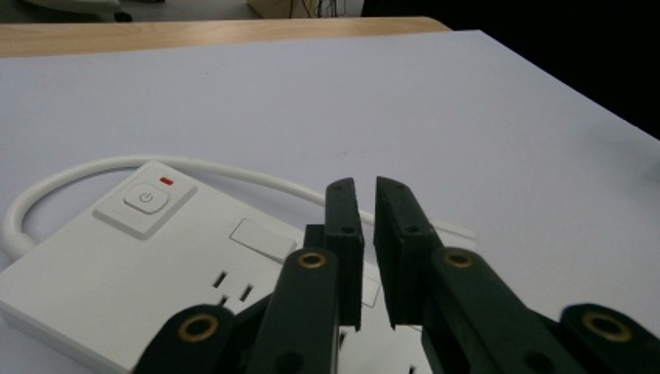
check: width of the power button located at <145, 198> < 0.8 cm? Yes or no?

No.

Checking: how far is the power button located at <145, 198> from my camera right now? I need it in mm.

About 159 mm.

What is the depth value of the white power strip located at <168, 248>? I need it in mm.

Close to 148 mm.

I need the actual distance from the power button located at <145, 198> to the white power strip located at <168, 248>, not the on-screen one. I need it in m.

Just about 0.029 m.

